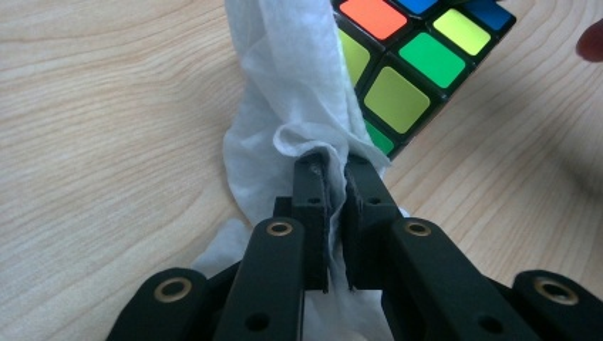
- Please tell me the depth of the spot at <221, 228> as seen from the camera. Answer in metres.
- ~0.098 metres
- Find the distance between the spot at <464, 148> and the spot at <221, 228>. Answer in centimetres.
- ~11.5 centimetres
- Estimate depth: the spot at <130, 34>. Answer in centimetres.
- ~13.0 centimetres
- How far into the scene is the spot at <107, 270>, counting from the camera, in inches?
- ~3.5 inches
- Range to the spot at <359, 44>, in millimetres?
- ~72 millimetres
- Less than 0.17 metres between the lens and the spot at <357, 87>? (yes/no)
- yes
